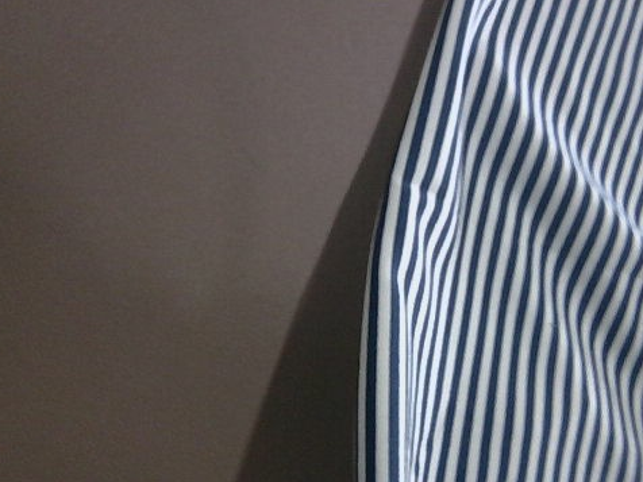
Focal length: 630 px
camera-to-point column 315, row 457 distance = 18.8 centimetres
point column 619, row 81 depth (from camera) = 24.9 centimetres
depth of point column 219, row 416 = 18.1 centimetres
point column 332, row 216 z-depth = 19.7 centimetres
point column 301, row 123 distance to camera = 19.6 centimetres
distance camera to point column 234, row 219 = 18.7 centimetres
